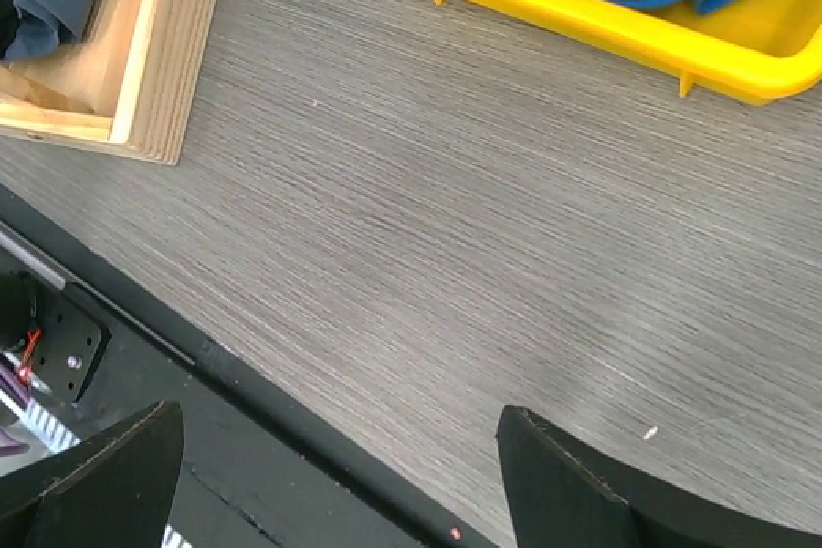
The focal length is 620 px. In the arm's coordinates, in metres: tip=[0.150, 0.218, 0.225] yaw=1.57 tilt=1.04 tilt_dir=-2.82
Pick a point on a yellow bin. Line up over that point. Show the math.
Yellow bin: pixel (684, 44)
Spot straight below the gripper: (527, 406)
Error right in the picture ≈ 0.080 m
Error up in the picture ≈ 0.151 m
Picture right, in the arm's axes = (cos(yaw), sin(yaw)) = (cos(1.57), sin(1.57)) = (0.001, 1.000)
Picture up, in the arm's axes = (-sin(yaw), cos(yaw)) = (-1.000, 0.001)
Move = error right · picture right + error up · picture up = 0.080 · (0.001, 1.000) + 0.151 · (-1.000, 0.001) = (-0.151, 0.080) m
Target = tip + move = (0.150, 0.218) + (-0.151, 0.080) = (-0.001, 0.298) m
Length of the move = √((-0.151)² + 0.080²) = 0.171 m
Already lined up (within 0.02 m)? 0.171 ≥ 0.02, so no
